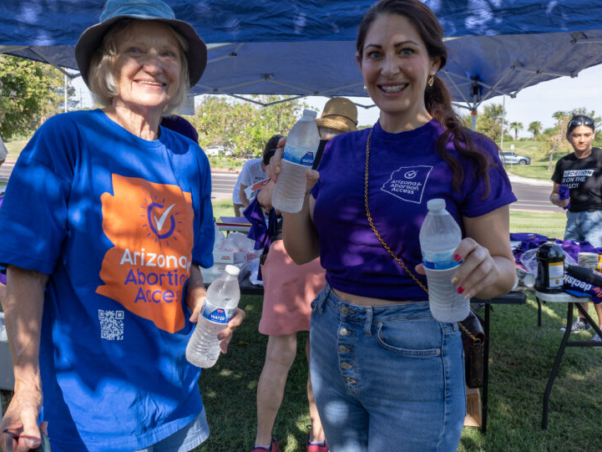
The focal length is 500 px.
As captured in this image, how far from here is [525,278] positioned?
3490 millimetres

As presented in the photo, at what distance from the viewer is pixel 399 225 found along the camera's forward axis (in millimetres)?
1454

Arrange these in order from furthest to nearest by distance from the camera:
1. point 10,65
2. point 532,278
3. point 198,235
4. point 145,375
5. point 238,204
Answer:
point 10,65, point 238,204, point 532,278, point 198,235, point 145,375

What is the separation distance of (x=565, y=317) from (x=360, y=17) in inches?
187

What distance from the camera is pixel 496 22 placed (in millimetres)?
2968

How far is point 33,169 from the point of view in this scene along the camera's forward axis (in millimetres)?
1261

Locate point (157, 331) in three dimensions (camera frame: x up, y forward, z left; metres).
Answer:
(-0.30, 1.43, 0.41)

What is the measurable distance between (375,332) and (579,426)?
2.94 m

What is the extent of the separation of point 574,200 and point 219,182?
21.4m

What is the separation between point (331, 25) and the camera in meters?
3.06

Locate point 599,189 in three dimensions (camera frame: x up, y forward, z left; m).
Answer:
(0.37, 5.04, -3.01)

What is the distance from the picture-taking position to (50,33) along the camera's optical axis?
3.13 meters

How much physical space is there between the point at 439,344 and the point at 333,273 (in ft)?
1.30

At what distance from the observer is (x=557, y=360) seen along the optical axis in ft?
11.9

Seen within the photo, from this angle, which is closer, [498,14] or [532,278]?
[498,14]

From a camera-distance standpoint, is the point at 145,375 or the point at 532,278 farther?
the point at 532,278

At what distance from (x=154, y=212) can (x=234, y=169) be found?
2034cm

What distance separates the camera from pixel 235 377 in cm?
419

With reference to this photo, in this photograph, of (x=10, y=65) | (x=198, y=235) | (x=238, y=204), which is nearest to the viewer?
(x=198, y=235)

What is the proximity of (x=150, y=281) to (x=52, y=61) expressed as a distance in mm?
4082

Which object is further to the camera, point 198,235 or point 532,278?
point 532,278

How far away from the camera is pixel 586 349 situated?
499cm

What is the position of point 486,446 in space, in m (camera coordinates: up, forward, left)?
(-1.42, 3.30, -1.20)
